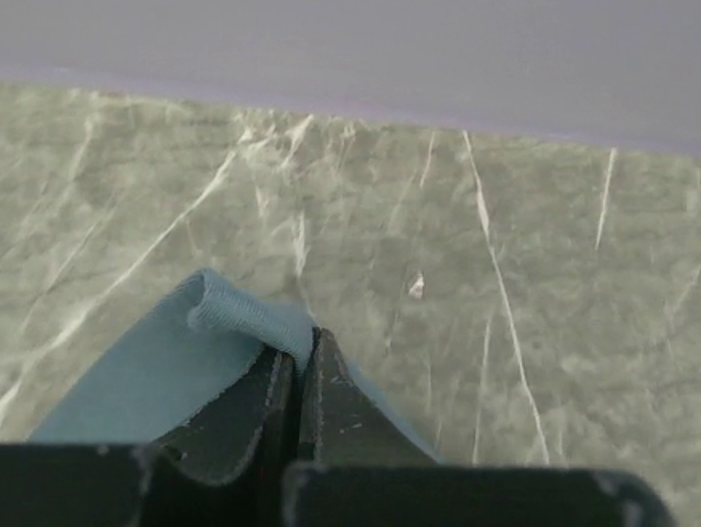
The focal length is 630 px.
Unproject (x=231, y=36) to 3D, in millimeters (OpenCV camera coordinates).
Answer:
(-61, -116, 318)

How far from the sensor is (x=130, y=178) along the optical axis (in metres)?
0.293

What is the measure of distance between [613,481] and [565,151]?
1.145 feet

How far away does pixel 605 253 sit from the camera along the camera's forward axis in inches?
13.37

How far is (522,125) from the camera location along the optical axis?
351 mm

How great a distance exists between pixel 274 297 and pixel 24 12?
18.6 centimetres

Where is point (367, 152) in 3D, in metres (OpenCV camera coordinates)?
(0.009, -0.057, 0.327)

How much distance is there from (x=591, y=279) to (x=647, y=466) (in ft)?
0.314

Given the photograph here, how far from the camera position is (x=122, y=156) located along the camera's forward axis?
295mm

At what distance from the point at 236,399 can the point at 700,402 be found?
0.304 m

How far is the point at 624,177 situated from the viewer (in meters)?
0.360

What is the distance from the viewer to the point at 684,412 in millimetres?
319

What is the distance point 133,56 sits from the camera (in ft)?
1.002

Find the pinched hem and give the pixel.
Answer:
(242, 313)

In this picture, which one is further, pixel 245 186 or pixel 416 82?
pixel 416 82

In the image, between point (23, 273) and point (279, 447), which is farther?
point (23, 273)

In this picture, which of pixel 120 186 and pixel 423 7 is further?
pixel 423 7

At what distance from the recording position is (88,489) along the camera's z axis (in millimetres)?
32
